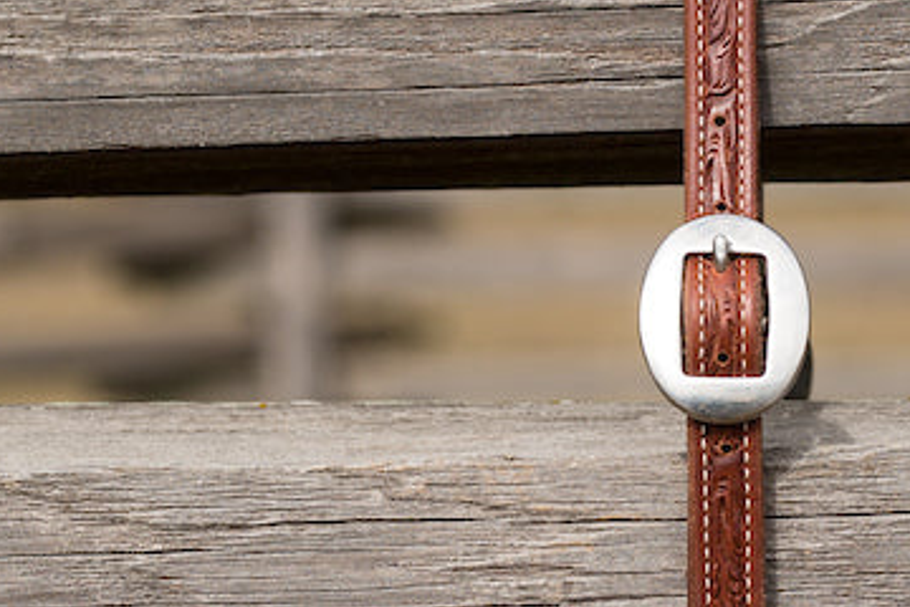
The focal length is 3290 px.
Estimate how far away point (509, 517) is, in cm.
84.7
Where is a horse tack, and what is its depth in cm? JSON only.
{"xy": [731, 390], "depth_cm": 80.3}
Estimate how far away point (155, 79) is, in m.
0.86
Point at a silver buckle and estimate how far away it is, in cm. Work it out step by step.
Pixel: (671, 317)
Edges: (724, 216), (724, 423)
Span in the image = 423 - 216 = 207 px
True span ~ 5.1 cm
Distance from the camera = focal length * true span / span in the image = 3290 * 5.1 / 207 = 81.1 cm
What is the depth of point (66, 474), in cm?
85.7
